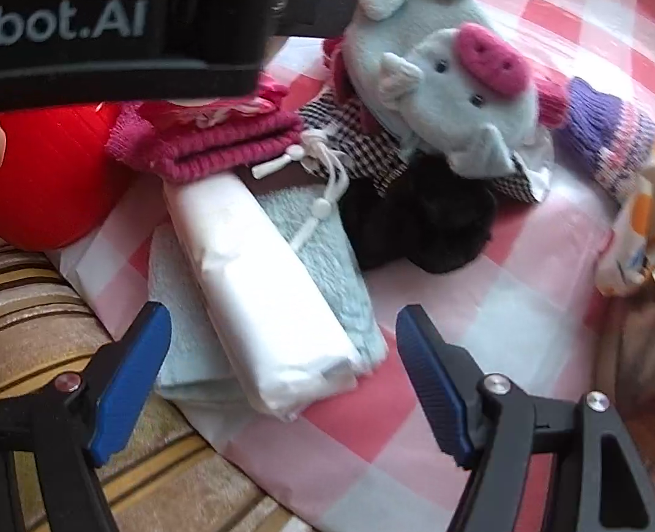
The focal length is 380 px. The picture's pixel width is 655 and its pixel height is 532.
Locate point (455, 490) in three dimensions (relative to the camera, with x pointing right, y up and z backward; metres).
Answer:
(0.059, -0.102, -0.141)

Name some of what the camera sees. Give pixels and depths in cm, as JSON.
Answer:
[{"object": "striped cushion", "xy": [181, 493], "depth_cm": 13.3}, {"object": "checked pouch", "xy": [377, 132], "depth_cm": 15.6}, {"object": "white tissue pack", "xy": [267, 291], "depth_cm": 12.4}, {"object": "light blue towel", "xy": [340, 267], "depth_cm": 15.7}, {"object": "purple knit sock", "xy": [603, 132], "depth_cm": 16.3}, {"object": "grey plush pig", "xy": [438, 71], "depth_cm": 13.1}]

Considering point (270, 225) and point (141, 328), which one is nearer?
point (141, 328)

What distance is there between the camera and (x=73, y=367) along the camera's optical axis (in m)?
0.155

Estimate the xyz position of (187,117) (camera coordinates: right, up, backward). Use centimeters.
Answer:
(-5.8, 6.1, -14.0)

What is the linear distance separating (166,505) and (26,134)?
179 mm

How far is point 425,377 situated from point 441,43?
123 millimetres

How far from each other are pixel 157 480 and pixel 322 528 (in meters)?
0.075

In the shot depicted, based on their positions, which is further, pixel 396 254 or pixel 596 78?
pixel 596 78

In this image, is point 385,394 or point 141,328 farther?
point 385,394

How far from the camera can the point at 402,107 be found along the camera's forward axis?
13.5 cm

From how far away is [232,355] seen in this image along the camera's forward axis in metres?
0.119

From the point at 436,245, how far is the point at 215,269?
3.33 inches

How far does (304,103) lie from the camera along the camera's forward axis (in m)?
0.215

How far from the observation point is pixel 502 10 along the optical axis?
0.236 meters

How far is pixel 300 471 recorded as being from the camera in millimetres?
151

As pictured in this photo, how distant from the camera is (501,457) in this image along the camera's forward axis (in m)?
0.060

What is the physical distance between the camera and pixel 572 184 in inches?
6.98
